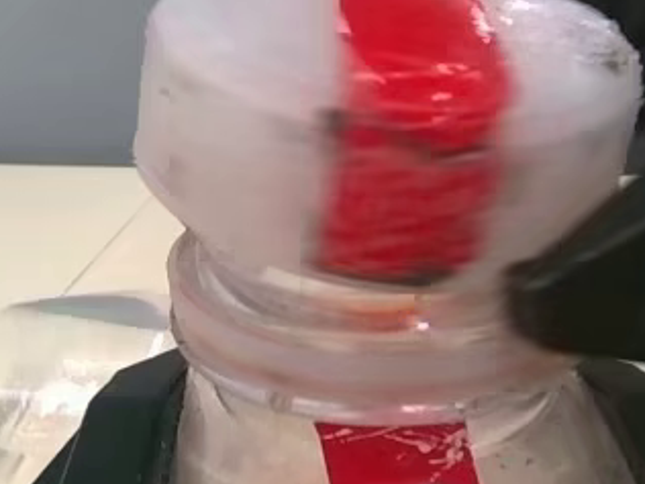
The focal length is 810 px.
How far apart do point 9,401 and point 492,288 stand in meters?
0.303

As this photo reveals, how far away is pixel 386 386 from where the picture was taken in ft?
0.208

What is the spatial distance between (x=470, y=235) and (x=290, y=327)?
0.015m

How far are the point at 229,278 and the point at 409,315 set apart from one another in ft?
0.047

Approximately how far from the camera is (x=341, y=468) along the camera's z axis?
0.065 metres

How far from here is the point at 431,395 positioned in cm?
6.4

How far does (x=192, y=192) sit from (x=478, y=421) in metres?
0.030

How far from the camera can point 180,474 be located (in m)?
0.070

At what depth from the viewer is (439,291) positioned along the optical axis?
6.1 cm

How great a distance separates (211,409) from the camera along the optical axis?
7.1 centimetres

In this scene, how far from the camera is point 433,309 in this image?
0.202 ft

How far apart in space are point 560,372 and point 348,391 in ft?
0.061

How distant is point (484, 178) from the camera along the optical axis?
58 millimetres

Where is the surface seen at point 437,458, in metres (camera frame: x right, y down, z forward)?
(0.009, 0.018, 0.065)

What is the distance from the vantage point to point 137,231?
52.4 centimetres

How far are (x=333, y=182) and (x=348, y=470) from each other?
0.024m

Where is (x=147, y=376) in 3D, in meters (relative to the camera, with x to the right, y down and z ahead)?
(-0.017, 0.013, 0.080)

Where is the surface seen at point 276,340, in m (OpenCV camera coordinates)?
(-0.004, 0.008, 0.063)
